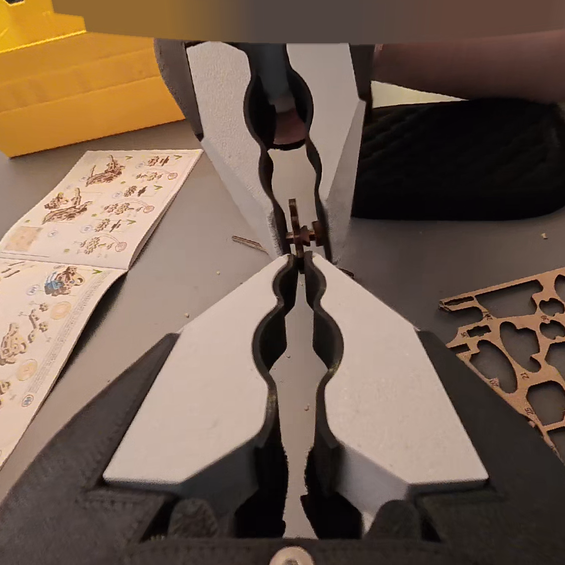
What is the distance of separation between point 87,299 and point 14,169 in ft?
0.864

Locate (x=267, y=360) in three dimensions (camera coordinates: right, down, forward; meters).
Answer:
(-0.003, 0.019, 0.100)

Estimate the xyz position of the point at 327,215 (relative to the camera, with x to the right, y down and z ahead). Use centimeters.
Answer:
(1.8, -2.6, 15.4)

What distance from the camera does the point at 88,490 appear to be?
0.065m

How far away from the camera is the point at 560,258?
0.779 feet

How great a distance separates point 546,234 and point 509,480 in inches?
9.49

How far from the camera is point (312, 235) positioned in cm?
15.7

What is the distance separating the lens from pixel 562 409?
186 millimetres

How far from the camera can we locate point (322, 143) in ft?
0.510

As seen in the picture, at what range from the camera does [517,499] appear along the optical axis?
0.193 feet

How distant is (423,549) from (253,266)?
0.818ft

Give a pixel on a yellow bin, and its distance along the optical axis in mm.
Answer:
[49,89], 414 mm

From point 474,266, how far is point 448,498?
21.6cm

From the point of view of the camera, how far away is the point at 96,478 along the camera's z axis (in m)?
0.066

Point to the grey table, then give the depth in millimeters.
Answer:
[188,281], 298 millimeters

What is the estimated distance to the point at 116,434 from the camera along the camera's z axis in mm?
73
